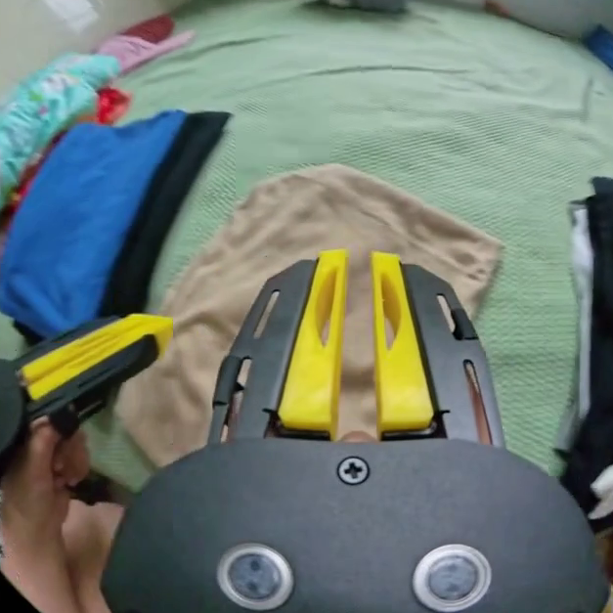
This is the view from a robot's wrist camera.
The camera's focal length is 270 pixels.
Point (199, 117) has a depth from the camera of 355 millimetres.
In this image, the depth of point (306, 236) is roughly 303 millimetres.
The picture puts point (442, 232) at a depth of 277 millimetres.
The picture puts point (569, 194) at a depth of 251 millimetres.
